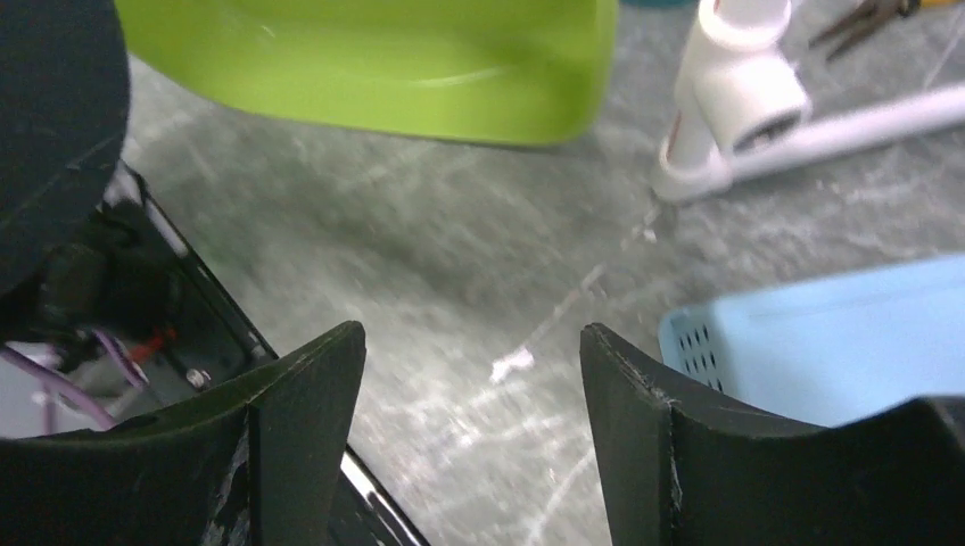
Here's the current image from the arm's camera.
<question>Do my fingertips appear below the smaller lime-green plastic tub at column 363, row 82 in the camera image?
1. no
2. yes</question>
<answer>2.</answer>
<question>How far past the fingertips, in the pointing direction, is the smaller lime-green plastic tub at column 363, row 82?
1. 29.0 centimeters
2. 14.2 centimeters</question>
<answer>1.</answer>
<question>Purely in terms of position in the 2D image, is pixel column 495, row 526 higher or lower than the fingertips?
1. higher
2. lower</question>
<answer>2.</answer>
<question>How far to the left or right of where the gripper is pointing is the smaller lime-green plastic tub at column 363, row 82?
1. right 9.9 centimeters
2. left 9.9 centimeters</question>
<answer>2.</answer>
